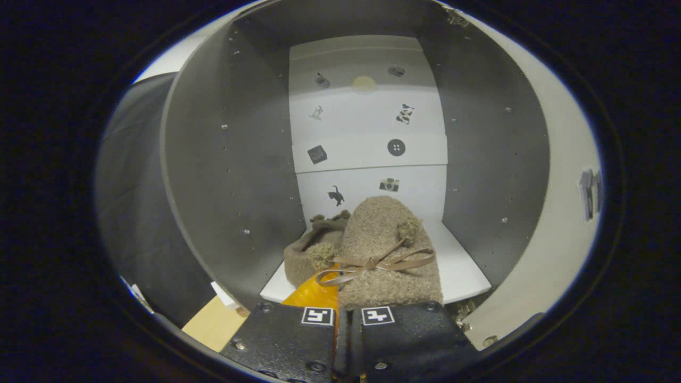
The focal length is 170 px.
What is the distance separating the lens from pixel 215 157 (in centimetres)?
16.3

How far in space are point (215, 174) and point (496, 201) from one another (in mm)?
370

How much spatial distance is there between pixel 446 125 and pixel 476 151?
131mm

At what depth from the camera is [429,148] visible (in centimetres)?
33.3

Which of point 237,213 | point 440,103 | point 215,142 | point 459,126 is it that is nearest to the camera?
point 215,142

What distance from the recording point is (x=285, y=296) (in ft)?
0.69

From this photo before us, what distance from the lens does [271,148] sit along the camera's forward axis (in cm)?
28.5

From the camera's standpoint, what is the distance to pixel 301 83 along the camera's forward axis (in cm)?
31.6

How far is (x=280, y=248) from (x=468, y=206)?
0.36 metres

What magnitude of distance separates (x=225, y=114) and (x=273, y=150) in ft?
0.44

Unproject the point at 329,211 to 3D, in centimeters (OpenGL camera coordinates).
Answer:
(-4.2, -3.5, -41.2)

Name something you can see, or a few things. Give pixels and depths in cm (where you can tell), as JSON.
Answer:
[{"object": "slippers", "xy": [372, 249]}, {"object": "open shoe cabinet", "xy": [234, 159], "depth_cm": 19.7}]

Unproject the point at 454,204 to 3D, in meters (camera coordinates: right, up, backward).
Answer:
(0.230, -0.015, -0.323)

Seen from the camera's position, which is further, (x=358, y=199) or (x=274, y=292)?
(x=358, y=199)

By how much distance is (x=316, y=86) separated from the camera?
31.6cm

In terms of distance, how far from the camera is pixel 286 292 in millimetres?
218

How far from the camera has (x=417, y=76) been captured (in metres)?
0.28

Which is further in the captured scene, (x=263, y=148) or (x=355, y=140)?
(x=355, y=140)
